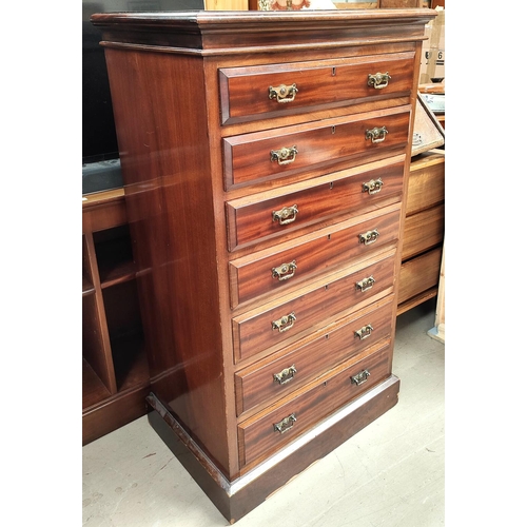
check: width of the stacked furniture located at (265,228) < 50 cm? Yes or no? no
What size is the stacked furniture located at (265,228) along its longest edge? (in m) approximately 1.295 m
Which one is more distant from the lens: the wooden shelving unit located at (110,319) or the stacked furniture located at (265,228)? the wooden shelving unit
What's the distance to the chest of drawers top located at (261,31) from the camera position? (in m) approximately 1.843 m
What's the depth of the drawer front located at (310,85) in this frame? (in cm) approximately 197.8 cm
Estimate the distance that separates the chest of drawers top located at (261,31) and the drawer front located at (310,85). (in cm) approximately 20.4 cm
